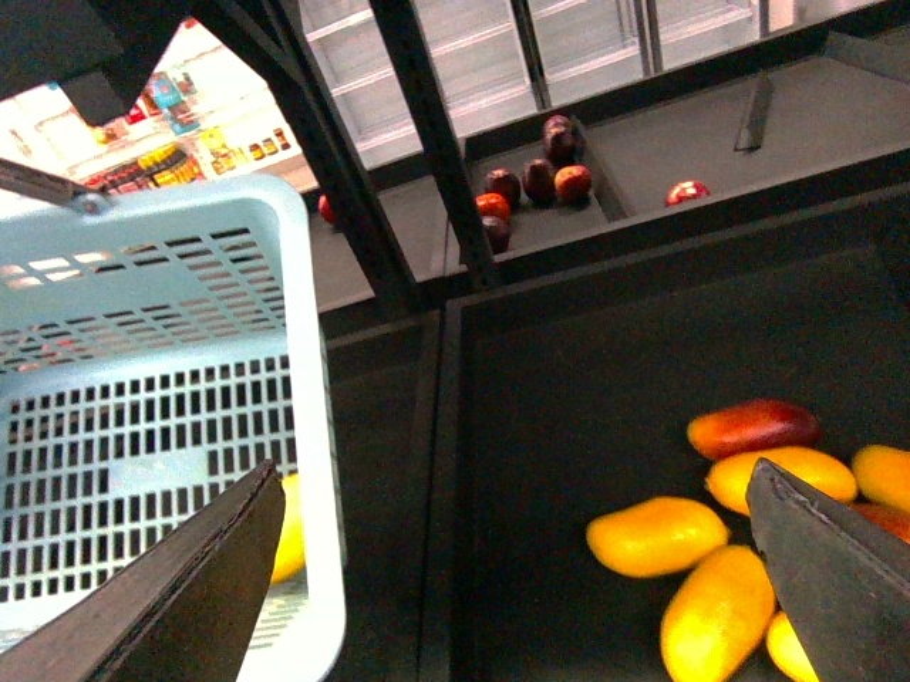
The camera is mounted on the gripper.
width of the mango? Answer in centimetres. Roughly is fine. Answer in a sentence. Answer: The real-world width of the mango is close to 6 cm.
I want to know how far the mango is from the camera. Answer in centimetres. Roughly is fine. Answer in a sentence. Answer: In this image, the depth of the mango is roughly 49 cm.
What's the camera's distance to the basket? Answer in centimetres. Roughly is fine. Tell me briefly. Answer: The basket sits 31 cm from the camera.
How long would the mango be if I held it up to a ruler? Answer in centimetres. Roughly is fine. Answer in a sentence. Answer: Judging from the image, the mango is about 11 cm long.
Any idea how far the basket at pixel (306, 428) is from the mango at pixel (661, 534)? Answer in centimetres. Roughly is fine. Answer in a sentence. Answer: The estimated distance from the mango to the basket is 34 cm.
